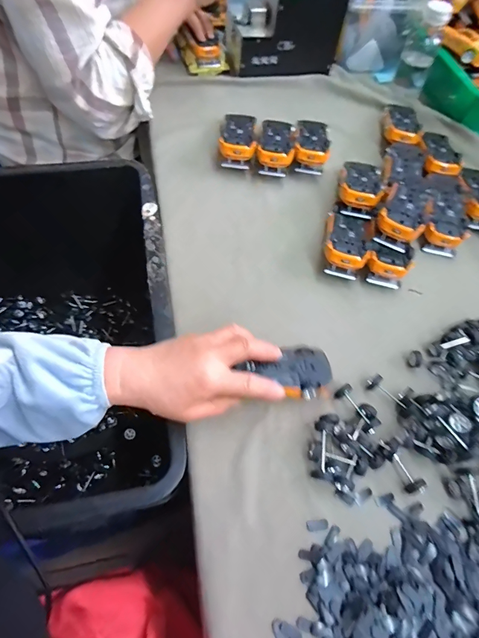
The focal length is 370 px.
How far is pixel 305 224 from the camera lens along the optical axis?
0.515m

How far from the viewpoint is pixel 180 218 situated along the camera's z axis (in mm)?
511

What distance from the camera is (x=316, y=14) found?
0.603 metres

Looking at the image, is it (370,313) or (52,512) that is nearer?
(52,512)

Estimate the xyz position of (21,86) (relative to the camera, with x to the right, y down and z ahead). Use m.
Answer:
(-0.334, -0.356, 0.565)

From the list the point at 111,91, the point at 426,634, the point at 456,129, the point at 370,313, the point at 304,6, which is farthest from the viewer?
the point at 456,129

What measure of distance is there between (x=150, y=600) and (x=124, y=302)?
53.8cm

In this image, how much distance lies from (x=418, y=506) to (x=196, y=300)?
12.54 inches

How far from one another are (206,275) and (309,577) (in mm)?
336

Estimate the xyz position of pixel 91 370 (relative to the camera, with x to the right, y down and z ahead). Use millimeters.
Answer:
(-128, 45, 321)

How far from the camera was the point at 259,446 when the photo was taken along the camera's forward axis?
1.196ft

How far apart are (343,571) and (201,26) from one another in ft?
2.650

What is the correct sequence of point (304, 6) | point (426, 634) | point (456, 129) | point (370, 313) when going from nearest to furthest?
point (426, 634), point (370, 313), point (304, 6), point (456, 129)

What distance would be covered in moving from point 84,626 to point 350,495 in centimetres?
32.1

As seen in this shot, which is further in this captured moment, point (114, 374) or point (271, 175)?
point (271, 175)

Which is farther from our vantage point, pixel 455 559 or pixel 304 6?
pixel 304 6

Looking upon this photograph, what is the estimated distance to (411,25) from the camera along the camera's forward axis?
0.677 metres

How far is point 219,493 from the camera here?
0.351 m

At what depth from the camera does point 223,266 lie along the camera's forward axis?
47.9 centimetres

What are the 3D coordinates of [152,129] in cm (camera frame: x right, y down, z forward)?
(-14.2, -30.8, 60.1)

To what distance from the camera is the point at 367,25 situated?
0.670 metres

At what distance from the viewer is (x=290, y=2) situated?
57.8 cm

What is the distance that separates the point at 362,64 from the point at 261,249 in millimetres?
529
